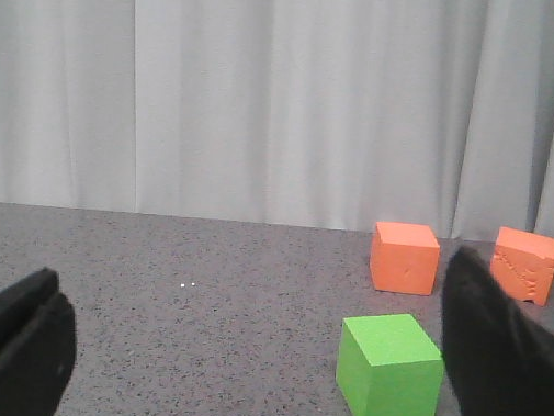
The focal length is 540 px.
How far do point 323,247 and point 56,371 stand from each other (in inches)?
24.32

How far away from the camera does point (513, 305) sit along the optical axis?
8.5 centimetres

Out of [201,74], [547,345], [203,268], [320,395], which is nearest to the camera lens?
[547,345]

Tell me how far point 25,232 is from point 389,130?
486 mm

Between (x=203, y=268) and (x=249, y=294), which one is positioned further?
(x=203, y=268)

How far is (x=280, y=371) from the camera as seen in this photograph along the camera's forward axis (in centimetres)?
47.1

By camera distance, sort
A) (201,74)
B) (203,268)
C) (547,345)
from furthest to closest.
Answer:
(201,74)
(203,268)
(547,345)

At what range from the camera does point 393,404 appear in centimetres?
41.1

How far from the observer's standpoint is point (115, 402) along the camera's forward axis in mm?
425

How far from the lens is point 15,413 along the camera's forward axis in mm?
78

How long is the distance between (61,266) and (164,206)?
0.182m

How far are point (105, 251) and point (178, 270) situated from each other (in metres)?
0.099

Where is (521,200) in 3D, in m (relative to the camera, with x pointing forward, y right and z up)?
(0.727, 0.327, 0.010)

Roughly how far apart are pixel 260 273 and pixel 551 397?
558 mm

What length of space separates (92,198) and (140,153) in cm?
10.0

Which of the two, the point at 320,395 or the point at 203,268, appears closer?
the point at 320,395

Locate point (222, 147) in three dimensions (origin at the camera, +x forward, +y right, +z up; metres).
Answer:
(0.727, -0.074, 0.082)

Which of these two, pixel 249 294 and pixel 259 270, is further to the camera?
pixel 259 270

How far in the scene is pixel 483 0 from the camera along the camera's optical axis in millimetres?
656

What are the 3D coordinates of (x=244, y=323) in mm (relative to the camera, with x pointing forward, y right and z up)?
(534, -33, -114)

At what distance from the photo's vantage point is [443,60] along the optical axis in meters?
0.679

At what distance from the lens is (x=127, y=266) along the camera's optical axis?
62.2cm

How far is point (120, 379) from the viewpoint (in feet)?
1.477
